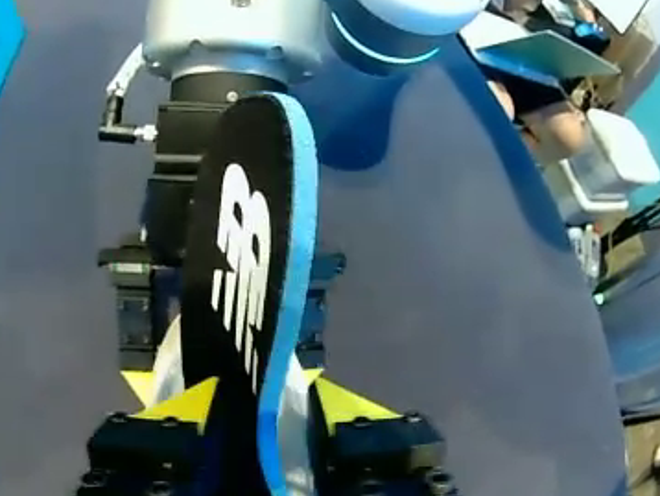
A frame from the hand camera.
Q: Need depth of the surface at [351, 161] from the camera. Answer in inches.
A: 14.5 inches
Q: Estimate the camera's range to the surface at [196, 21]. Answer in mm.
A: 142 millimeters
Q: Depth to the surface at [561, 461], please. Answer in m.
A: 0.290 meters
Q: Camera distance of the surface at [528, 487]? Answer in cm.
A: 27.2 centimeters
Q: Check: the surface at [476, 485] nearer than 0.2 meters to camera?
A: no
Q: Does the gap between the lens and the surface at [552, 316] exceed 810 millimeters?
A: no
